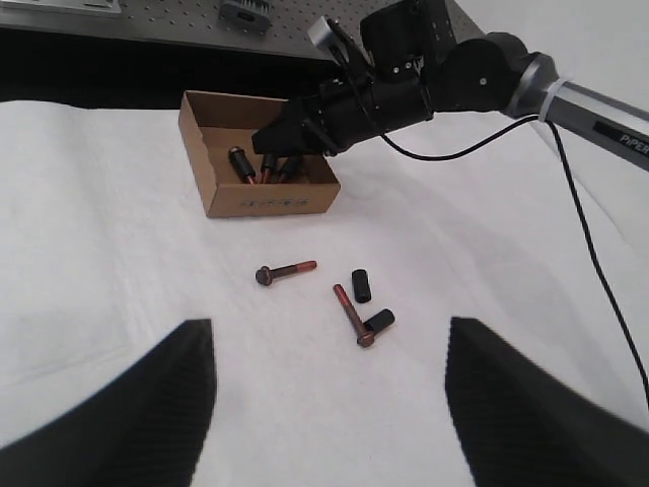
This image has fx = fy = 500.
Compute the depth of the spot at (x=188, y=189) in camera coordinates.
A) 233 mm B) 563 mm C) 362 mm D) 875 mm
B
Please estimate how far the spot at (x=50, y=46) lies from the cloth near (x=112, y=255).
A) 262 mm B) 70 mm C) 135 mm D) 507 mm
A
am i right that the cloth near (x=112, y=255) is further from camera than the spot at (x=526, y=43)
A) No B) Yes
A
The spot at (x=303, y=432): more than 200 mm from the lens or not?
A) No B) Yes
B
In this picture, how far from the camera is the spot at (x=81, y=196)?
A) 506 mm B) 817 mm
A
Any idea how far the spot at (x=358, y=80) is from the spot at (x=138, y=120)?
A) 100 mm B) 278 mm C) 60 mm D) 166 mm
B
